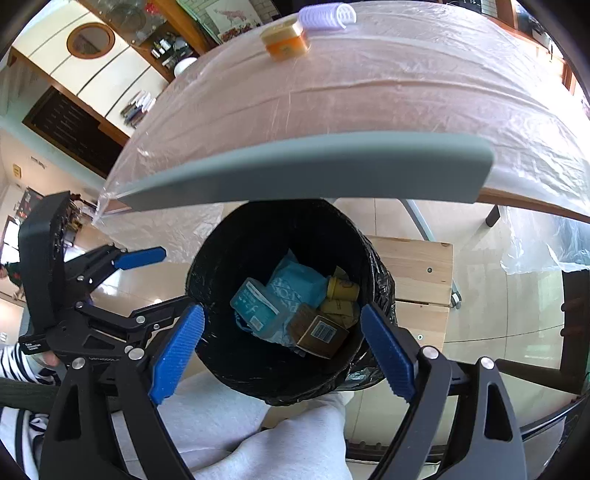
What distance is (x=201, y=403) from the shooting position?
272 millimetres

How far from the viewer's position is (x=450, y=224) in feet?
2.593

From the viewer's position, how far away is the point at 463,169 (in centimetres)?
7.0

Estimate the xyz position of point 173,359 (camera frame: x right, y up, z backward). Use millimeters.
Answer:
(-45, -44, -76)

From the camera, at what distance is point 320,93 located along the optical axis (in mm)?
133

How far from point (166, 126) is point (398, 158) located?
29.1cm

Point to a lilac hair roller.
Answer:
(328, 14)

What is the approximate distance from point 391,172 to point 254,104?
13.4cm

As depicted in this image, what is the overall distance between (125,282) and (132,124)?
1365mm

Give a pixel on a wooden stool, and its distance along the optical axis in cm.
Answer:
(416, 273), 39.0 cm

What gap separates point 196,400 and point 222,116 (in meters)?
0.375

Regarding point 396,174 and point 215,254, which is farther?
point 215,254

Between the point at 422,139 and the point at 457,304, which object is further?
the point at 457,304

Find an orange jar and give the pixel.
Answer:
(284, 40)

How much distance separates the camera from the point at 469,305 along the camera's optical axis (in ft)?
2.191

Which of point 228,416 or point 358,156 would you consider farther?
point 228,416

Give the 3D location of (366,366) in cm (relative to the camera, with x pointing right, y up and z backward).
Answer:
(8.5, -12.1, -20.2)

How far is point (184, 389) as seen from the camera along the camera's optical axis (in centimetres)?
29.3

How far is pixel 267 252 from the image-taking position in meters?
0.355

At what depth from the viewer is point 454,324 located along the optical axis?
676 mm
